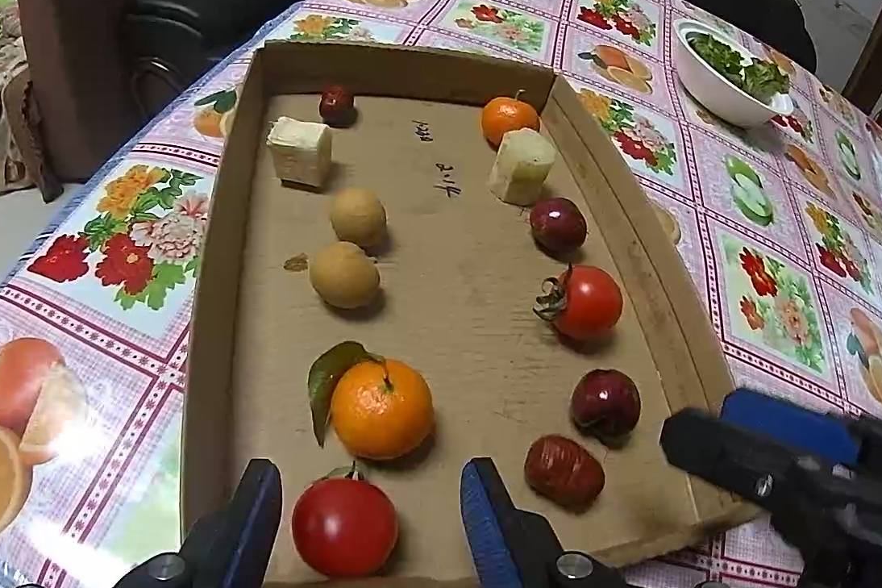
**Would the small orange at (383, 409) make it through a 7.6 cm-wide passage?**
yes

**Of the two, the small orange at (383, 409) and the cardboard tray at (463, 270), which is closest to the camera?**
Should be the small orange.

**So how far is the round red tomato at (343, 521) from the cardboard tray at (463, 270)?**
Around 13.3 cm.

